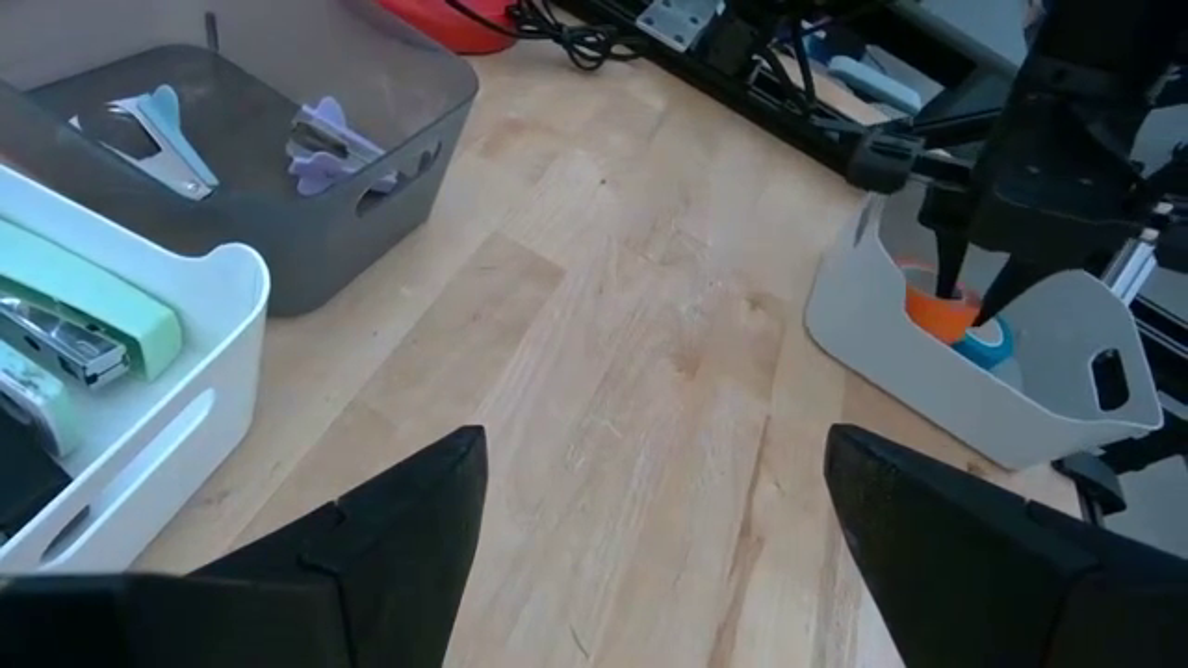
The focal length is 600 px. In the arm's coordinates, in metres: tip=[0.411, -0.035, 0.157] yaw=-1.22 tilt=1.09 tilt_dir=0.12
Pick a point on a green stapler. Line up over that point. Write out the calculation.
Green stapler: pixel (93, 318)
Where the gripper would land: (460, 642)
Error right in the picture ≈ -0.149 m
Error up in the picture ≈ 0.083 m
Picture right, in the arm's axes = (cos(yaw), sin(yaw)) = (cos(-1.22), sin(-1.22)) = (0.344, -0.939)
Picture up, in the arm's axes = (-sin(yaw), cos(yaw)) = (0.939, 0.344)
Move = error right * picture right + error up * picture up = -0.149 * (0.344, -0.939) + 0.083 * (0.939, 0.344) = (0.027, 0.168) m
Goal = tip + move = (0.411, -0.035) + (0.027, 0.168) = (0.438, 0.133) m
Length of the move = sqrt(0.027^2 + 0.168^2) = 0.170 m
Lined up before moving (within 0.02 m)? 0.170 >= 0.02, so no
